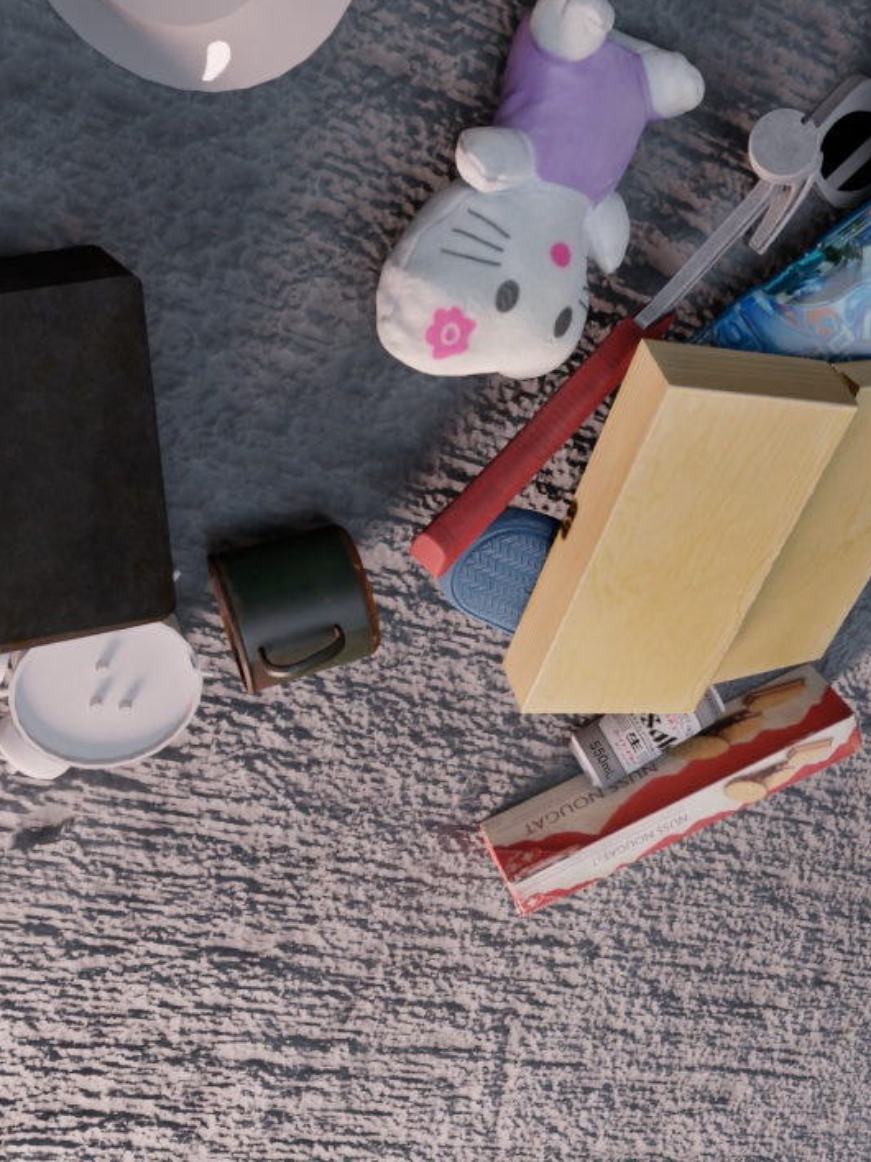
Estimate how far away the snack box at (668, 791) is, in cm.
107.4
